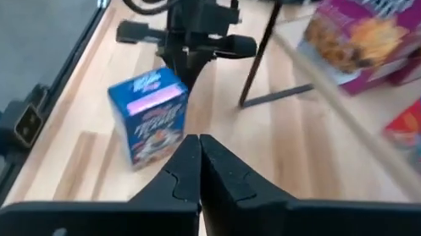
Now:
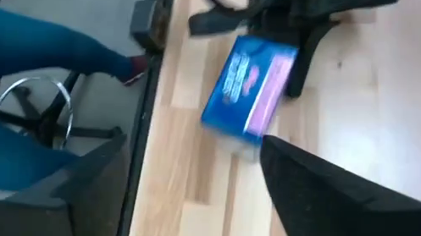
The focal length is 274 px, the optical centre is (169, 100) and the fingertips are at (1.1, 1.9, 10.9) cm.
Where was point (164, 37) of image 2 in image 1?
[33, 138]
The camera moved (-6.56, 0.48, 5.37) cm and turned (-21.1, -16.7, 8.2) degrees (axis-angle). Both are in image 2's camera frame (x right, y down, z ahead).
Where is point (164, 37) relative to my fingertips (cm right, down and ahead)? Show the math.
Same point in image 1: (33, 138)
Lens distortion: small
Corrected for the turn = (33, 138) rotated by (21.1, 16.7, -8.2) degrees = (121, 49)
Shift in x = 121 - 164 = -43 px
Pixels from centre = 121 - 169 = -48 px
Depth = (focal length * move right - pixels from centre * move ahead) / shift = (274 * (-6.56) - (-48) * 5.37) / (-43) = (-1797.44 - (-257.76)) / (-43) = -1539.68 / (-43) = 35.8 cm
Right of the camera = (x - centre x) * depth / focal length = (164 - 169) * 35.8 / 274 = -0.7 cm
Down from the camera = (y - centre y) * depth / focal length = (37 - 100) * 35.8 / 274 = -8.2 cm
Offset = (right, down, depth) - fingertips = (-0.7, -8.2, 35.8) - (1.1, 1.9, 10.9) = (-1.8, -10.1, 24.9) cm
Between the fingers? no
